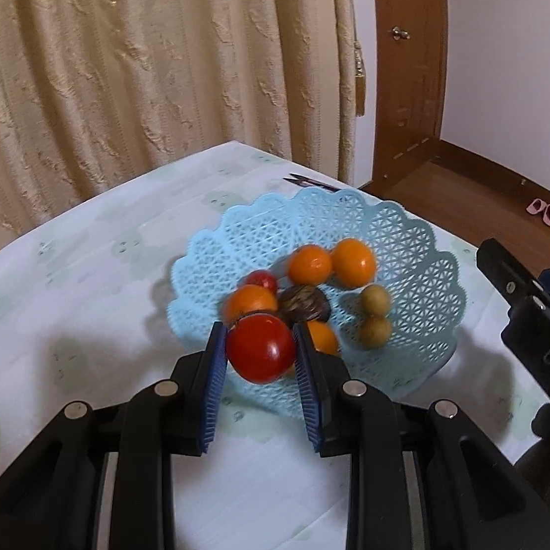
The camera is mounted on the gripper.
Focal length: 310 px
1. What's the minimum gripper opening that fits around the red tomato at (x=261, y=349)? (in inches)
1.0
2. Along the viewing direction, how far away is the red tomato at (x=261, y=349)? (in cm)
10.8
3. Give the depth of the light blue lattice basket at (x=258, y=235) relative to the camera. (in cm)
28.7
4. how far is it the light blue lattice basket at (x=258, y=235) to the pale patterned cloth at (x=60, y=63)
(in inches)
19.2
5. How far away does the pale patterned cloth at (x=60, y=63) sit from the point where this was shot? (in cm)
37.8
